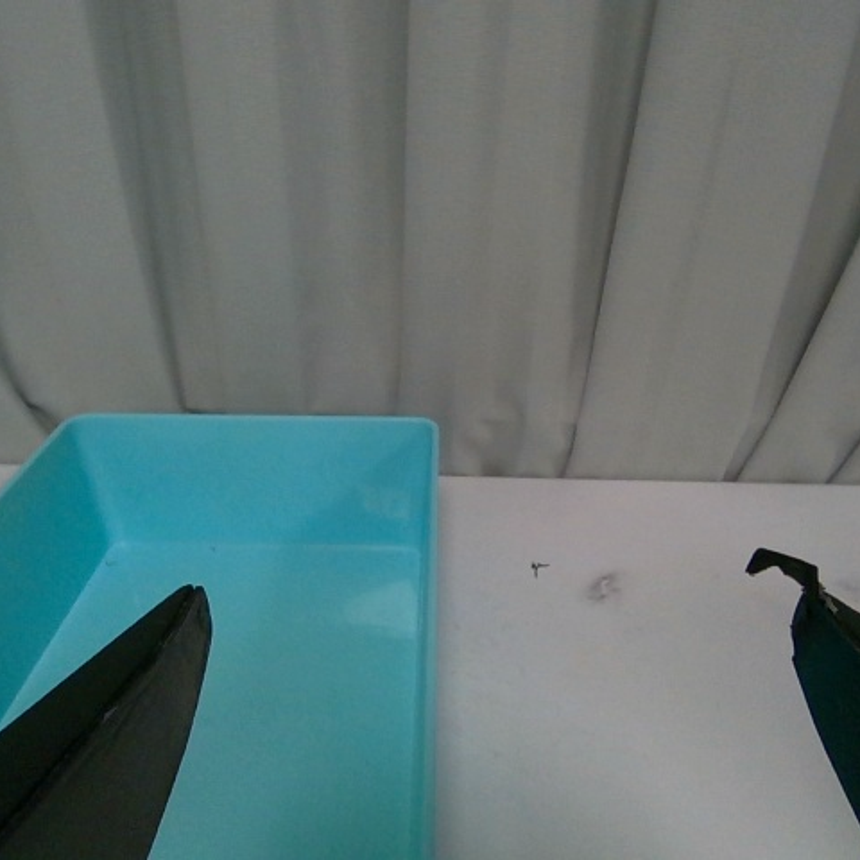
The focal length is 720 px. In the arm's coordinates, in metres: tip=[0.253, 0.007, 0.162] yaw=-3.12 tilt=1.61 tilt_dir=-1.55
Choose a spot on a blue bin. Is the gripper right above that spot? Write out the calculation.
Blue bin: pixel (301, 518)
Spot straight below the gripper: below the image
Offset right in the image ≈ -0.087 m
Offset up in the image ≈ 0.340 m
Image right, in the arm's axes = (cos(yaw), sin(yaw)) = (cos(-3.12), sin(-3.12)) = (-1.000, -0.022)
Image up, in the arm's axes = (-sin(yaw), cos(yaw)) = (0.022, -1.000)
Move = offset right · image right + offset up · image up = -0.087 · (-1.000, -0.022) + 0.340 · (0.022, -1.000) = (0.094, -0.338) m
Goal = tip + move = (0.253, 0.007) + (0.094, -0.338) = (0.347, -0.331) m
Length of the move = √(0.094² + (-0.338)²) = 0.351 m
Lined up (within 0.02 m)? 0.351 ≥ 0.02, so no
